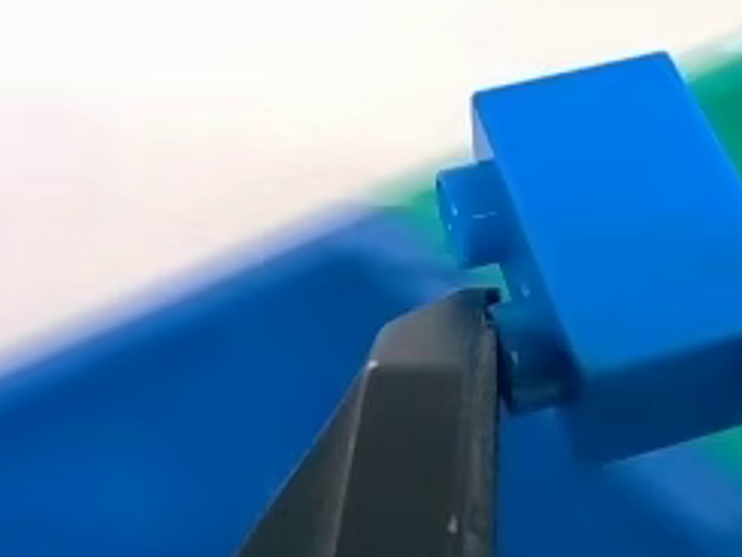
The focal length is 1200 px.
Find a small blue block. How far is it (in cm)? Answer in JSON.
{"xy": [652, 316], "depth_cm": 9.0}
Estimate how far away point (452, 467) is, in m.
0.069
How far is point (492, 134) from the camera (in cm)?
10.4
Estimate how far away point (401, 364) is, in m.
0.079
